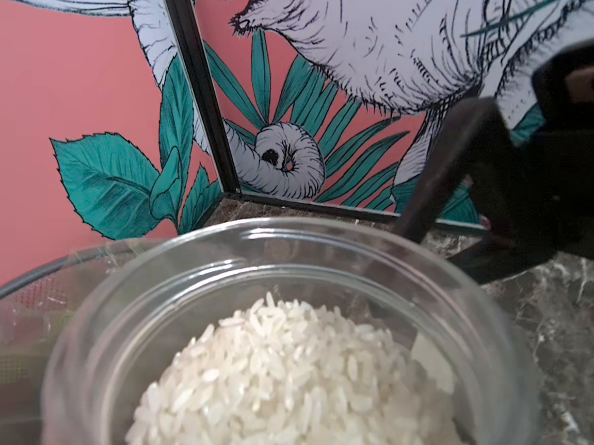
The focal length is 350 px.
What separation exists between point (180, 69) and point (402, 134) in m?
0.42

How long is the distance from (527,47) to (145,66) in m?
0.57

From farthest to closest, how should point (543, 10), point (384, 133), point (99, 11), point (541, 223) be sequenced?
point (384, 133), point (99, 11), point (543, 10), point (541, 223)

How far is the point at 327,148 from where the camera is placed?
0.69m

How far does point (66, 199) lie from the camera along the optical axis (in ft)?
1.58

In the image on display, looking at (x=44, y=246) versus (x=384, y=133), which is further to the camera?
(x=384, y=133)

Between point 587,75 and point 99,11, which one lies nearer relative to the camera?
point 587,75

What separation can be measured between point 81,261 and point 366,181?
552 mm

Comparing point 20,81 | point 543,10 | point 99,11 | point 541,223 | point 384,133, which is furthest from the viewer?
point 384,133

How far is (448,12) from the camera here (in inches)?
18.99

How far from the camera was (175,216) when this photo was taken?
27.08 inches

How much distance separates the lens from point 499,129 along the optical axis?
0.12 metres

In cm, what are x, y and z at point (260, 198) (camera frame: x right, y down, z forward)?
(-8.1, -4.8, 76.7)

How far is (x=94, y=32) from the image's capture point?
496 millimetres

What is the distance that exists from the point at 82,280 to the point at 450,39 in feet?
1.73

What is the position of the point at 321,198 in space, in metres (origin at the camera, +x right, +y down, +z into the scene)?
(0.053, -0.048, 0.770)

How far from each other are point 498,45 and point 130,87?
0.54 metres

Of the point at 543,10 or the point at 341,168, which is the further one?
the point at 341,168

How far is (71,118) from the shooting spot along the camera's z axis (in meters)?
0.48

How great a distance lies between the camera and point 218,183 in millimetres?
806

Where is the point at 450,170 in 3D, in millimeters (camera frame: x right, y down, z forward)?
(52, -16, 120)

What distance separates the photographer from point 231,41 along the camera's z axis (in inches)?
24.60

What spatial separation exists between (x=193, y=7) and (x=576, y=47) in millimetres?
650
